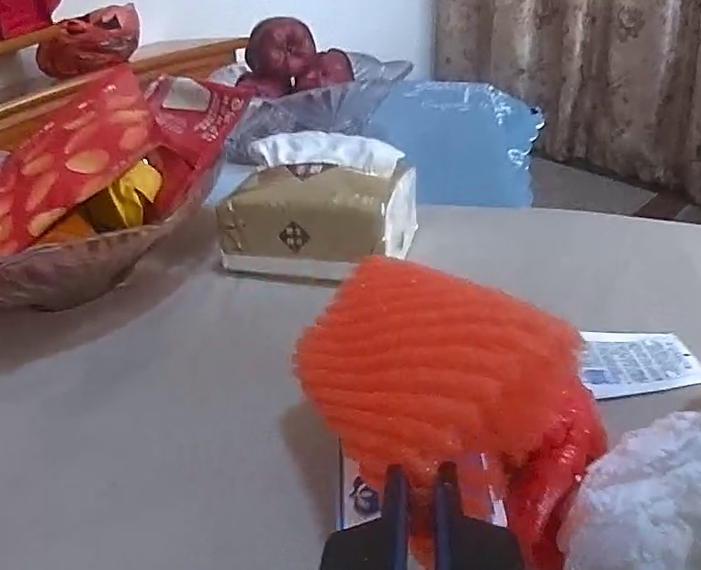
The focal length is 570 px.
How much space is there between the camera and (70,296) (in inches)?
13.45

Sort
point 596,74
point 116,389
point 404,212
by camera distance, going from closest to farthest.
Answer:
point 116,389
point 404,212
point 596,74

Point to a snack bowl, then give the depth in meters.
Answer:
(51,252), 0.272 meters

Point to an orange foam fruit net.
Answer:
(446, 367)

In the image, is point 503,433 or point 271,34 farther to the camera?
point 271,34

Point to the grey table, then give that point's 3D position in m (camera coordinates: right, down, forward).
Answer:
[5, 491], at (-0.169, 0.093, 0.221)

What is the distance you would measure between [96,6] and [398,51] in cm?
132.9

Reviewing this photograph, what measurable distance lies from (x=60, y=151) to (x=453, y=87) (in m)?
0.704

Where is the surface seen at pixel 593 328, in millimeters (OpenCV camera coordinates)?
(137, 23, 298)

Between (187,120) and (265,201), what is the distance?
0.376 ft

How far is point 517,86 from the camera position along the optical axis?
2.085 meters

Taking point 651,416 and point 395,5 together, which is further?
point 395,5

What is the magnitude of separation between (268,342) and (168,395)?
0.064 metres

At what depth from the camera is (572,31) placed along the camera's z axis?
1.827 metres

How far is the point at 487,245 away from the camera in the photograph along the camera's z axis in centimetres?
38.9

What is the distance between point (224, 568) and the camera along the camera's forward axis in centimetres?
18.8

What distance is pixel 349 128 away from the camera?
0.565 meters

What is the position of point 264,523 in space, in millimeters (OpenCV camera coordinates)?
(-36, 92, 206)

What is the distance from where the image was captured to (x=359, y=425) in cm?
17.0

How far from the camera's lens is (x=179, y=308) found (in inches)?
13.70

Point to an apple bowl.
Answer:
(309, 86)

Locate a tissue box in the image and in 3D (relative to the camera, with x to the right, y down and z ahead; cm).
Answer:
(318, 220), at (-2.0, -3.9, 33.8)
